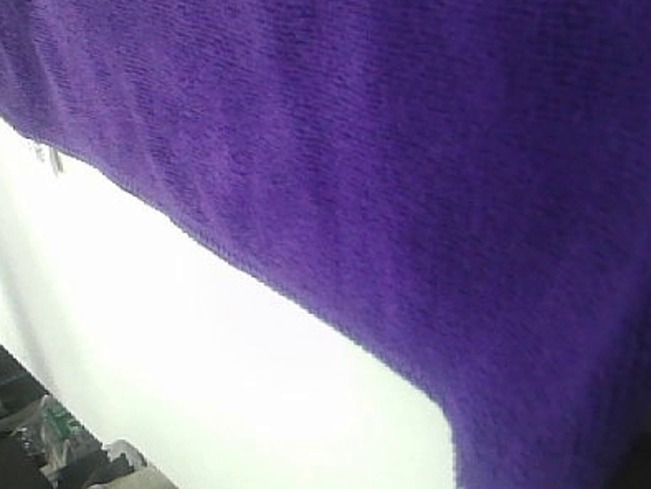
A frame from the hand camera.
Can you tell how far the spot at pixel 154,443 is from the camera in centimetres? A rough figure will do. Answer in JSON.
Answer: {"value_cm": 30}
What distance is the spot at pixel 159,435 from the camera at in centimetres? A rough figure will do. Answer in JSON.
Answer: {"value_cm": 29}
Depth reading at the spot at pixel 207,479 in centimetres? A rough figure will do. Answer in JSON.
Answer: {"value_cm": 27}
Tell me if the spot at pixel 432,425 is beyond 20 cm from the camera. Answer in JSON.
Answer: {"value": false}
